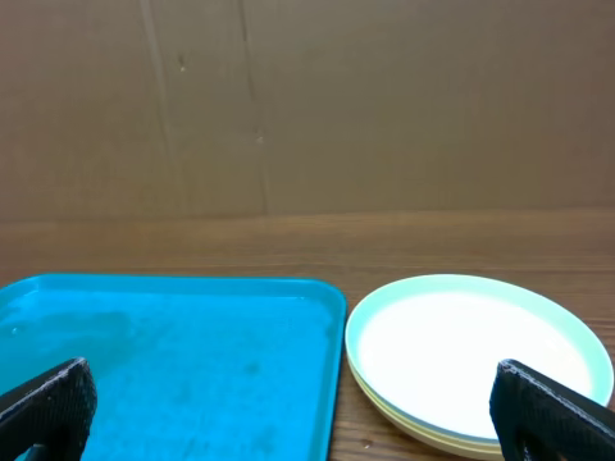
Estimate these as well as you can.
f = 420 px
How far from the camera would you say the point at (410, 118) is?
Approx. 57.0 centimeters.
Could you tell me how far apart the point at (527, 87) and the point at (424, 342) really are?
Approx. 37.0 centimeters.
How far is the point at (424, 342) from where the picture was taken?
Approx. 36.1 centimeters.
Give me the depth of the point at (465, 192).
Approx. 60.1 centimeters.
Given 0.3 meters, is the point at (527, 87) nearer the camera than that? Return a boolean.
False
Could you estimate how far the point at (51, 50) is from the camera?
Approx. 60.0 centimeters.
